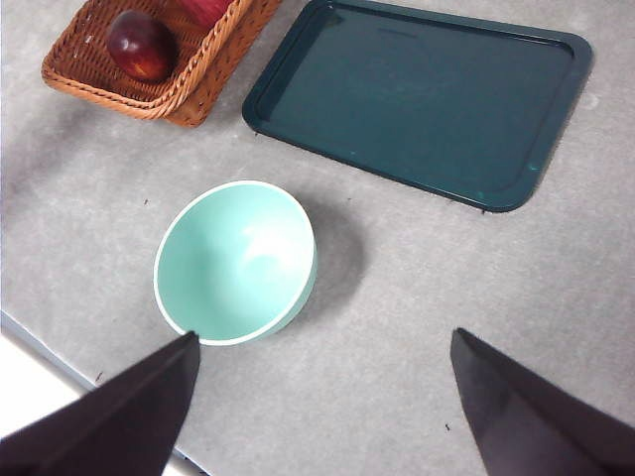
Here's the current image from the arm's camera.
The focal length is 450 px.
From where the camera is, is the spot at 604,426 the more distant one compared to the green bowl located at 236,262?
nope
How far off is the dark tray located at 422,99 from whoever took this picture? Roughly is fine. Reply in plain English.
Its depth is about 15 in.
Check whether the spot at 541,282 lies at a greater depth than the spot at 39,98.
nope
